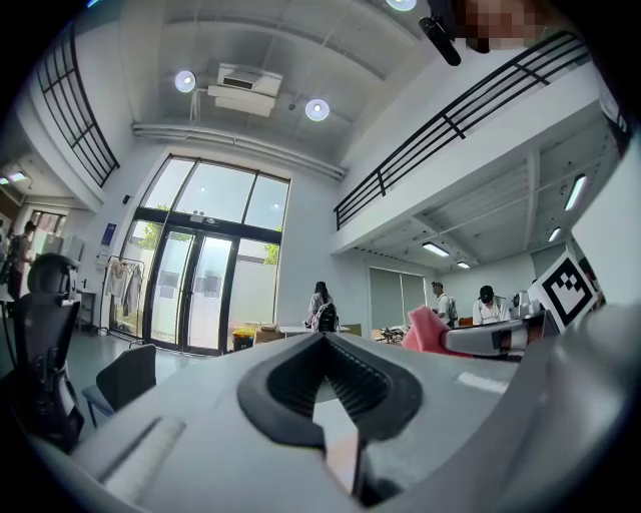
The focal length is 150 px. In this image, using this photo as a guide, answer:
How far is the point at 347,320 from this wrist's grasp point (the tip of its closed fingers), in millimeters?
3453

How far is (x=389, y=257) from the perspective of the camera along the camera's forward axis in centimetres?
442.1

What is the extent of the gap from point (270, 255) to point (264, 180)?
2061 millimetres

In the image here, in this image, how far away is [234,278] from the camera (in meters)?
2.724

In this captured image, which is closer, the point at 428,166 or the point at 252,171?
the point at 428,166

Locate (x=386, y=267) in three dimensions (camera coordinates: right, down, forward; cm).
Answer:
(188.3, 23.3, 428.2)

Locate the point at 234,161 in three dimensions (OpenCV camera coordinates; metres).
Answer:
(-2.214, -2.473, 3.152)

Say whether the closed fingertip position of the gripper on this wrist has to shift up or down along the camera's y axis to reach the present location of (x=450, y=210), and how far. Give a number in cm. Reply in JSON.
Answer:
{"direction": "up", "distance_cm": 88.7}

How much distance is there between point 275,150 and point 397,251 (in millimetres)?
4137

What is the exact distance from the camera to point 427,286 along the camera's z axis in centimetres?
507.8

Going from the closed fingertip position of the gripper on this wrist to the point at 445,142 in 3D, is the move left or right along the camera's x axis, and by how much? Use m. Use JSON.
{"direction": "right", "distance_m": 1.731}

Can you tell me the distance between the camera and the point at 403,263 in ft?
15.473

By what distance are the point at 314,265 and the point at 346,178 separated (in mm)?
2556

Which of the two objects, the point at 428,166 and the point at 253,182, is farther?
the point at 253,182

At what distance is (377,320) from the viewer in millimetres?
3717

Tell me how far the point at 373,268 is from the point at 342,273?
3.648 feet

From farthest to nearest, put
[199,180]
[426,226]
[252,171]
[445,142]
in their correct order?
1. [252,171]
2. [199,180]
3. [426,226]
4. [445,142]

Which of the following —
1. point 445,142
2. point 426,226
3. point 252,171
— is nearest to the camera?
point 445,142

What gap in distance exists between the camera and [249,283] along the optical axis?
282.4 cm

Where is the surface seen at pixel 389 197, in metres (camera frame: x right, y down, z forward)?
(1.040, -0.956, 2.160)

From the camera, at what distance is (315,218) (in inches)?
142.34

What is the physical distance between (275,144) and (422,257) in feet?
16.947

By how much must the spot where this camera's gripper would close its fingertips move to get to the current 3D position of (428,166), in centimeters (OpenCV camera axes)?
(139.1, -127.7, 147.5)

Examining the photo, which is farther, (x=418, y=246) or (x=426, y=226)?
(x=418, y=246)

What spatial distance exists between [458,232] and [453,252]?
1.373 m

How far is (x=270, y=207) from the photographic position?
11.322 ft

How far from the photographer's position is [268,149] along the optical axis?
314.4 centimetres
